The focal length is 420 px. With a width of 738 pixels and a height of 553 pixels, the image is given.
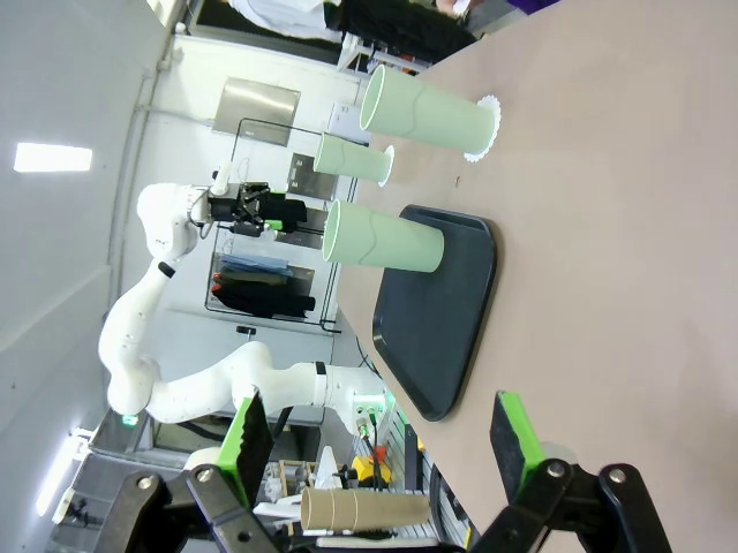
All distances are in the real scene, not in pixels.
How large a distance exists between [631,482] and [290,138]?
4.32 meters

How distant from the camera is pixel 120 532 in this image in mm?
68

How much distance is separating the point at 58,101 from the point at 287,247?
8.832 ft

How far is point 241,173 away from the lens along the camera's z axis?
3937 mm

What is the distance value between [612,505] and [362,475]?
0.96 meters

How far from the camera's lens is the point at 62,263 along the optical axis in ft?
8.40

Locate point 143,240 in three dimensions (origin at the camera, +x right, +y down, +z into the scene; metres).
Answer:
(-2.355, -0.483, 3.818)

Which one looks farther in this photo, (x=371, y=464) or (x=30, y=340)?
(x=30, y=340)

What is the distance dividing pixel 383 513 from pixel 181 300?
3.93 m

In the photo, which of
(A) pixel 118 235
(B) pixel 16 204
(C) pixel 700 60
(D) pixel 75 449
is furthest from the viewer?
(A) pixel 118 235

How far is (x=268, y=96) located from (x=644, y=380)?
434.2 cm

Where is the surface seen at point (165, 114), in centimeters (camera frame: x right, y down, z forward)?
(-212.1, -175.8, 364.4)

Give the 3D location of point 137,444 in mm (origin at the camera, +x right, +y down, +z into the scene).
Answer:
(-2571, 1706, 3833)

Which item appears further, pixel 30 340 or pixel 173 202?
pixel 30 340

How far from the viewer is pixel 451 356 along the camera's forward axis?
1.679ft

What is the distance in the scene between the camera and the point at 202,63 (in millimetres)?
3645

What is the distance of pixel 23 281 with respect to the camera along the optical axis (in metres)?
2.01

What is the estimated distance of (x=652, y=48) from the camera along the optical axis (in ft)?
0.83

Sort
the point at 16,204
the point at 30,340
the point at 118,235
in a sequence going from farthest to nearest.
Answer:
the point at 118,235 > the point at 30,340 > the point at 16,204

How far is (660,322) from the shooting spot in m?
0.24

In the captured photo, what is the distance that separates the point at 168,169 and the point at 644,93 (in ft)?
14.10

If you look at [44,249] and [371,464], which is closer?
[371,464]

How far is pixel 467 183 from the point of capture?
0.55 m
